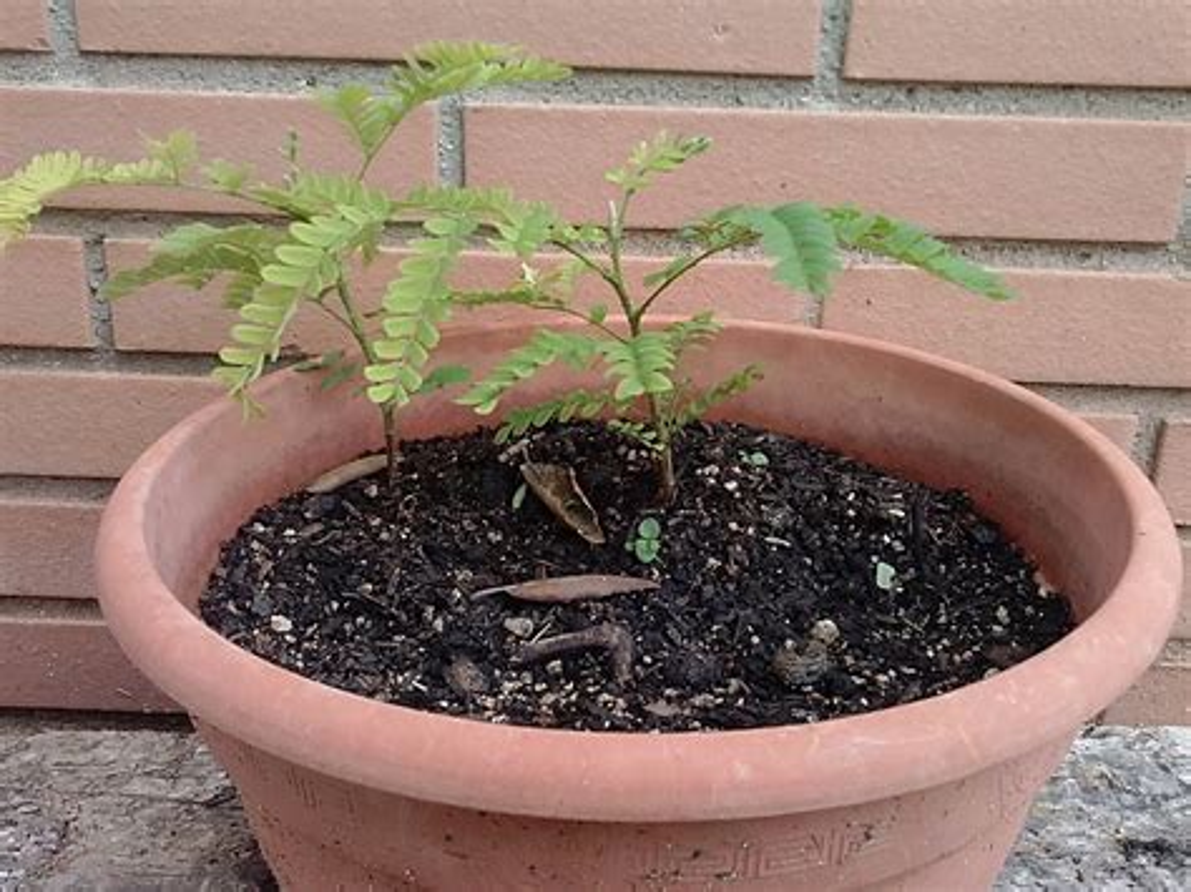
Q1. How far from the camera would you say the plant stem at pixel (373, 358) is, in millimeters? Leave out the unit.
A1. 675

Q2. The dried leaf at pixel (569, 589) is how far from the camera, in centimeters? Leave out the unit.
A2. 64.4

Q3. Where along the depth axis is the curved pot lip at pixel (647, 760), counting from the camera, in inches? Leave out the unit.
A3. 20.1

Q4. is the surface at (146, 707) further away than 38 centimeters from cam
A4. Yep

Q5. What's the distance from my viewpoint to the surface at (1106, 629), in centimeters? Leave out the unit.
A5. 56.5

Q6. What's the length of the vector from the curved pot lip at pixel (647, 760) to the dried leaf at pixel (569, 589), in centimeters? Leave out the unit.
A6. 14.0

